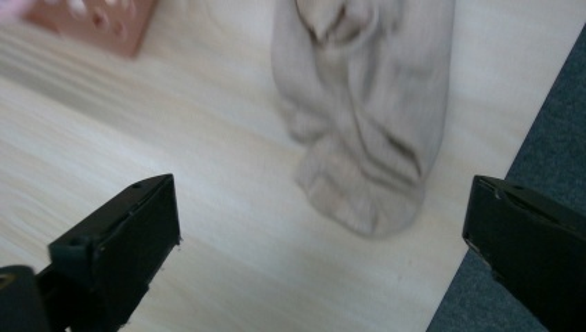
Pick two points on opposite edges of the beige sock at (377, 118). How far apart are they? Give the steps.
True size ≈ 9.4 cm
Endpoints: (285, 118), (442, 118)
Size in the image = 442 - 285 = 157 px
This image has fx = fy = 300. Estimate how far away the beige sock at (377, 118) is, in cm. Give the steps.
Depth = focal length · true size / size in the image = 300 · 9.4 / 157 = 18.0 cm
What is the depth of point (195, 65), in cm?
19.7
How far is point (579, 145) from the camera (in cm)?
75.7
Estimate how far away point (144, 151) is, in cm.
20.4
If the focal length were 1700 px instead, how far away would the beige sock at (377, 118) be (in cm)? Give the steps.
Depth = focal length · true size / size in the image = 1700 · 9.4 / 157 = 101.8 cm
